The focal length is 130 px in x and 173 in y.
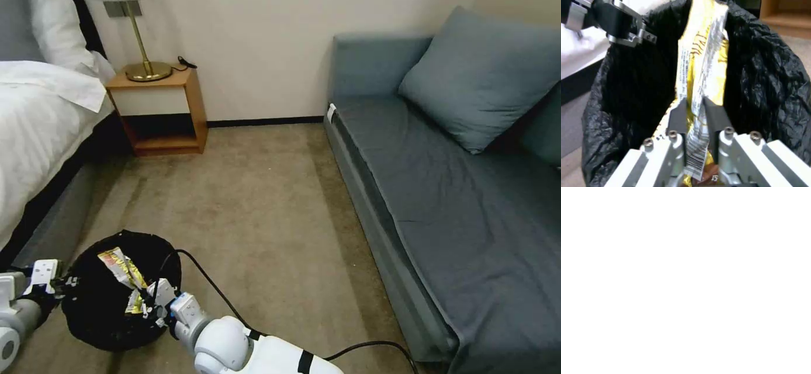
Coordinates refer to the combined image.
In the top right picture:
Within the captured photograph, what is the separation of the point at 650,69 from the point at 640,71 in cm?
1.9

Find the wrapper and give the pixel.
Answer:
(703, 65)

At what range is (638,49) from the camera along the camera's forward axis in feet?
0.754

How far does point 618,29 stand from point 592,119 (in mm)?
93

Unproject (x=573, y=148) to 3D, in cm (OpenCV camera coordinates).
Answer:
(-48.2, 18.1, 54.6)

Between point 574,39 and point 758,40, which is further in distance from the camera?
point 574,39

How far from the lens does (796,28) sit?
2.826 ft

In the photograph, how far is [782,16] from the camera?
97.9cm

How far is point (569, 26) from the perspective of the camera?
5.77 inches

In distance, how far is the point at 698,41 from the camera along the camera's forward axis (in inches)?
5.20

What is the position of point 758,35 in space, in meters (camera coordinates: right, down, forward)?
(0.104, -0.062, 0.183)

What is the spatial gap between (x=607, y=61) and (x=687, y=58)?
138 millimetres

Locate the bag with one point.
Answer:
(769, 78)

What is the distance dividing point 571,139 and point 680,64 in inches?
25.13

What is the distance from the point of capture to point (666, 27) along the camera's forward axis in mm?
243

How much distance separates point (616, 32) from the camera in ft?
0.515

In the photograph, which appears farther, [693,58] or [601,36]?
[601,36]

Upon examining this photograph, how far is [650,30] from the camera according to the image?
0.764 feet

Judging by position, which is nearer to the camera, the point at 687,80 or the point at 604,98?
the point at 687,80
